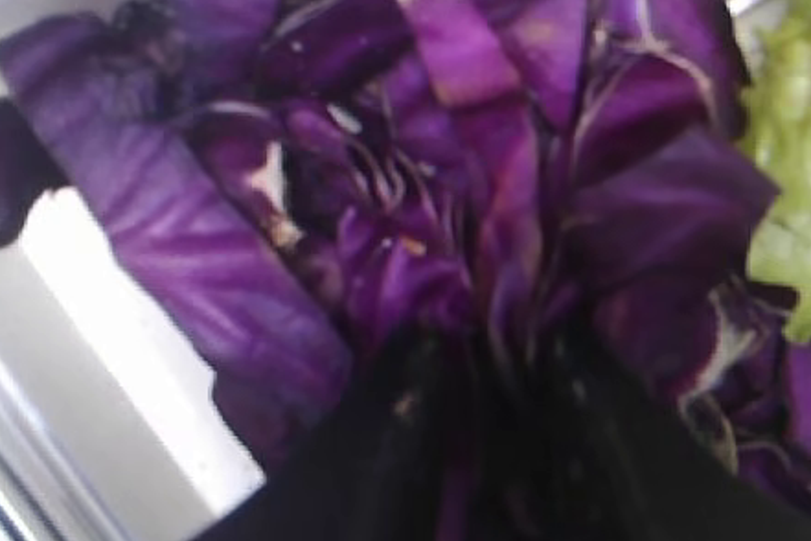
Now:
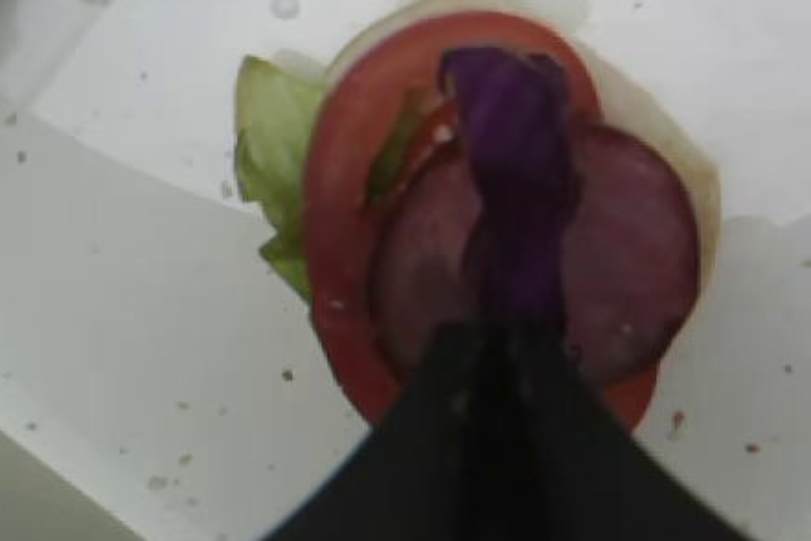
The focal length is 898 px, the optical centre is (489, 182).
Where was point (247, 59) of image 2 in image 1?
out of view
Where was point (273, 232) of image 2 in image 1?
out of view
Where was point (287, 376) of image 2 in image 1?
out of view
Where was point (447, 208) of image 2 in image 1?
out of view
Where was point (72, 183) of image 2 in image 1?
out of view
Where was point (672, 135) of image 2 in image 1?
out of view
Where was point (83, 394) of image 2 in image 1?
out of view
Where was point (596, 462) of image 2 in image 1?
on the gripper
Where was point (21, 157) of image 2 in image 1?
out of view
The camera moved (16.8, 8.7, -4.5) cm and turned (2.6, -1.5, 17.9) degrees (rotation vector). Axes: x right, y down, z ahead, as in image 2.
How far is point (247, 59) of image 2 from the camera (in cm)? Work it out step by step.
Same point in image 1: out of view, so can't triangulate
Depth ≈ 17.6 cm
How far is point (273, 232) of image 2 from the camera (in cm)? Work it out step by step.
Same point in image 1: out of view, so can't triangulate
Depth ≈ 19.7 cm
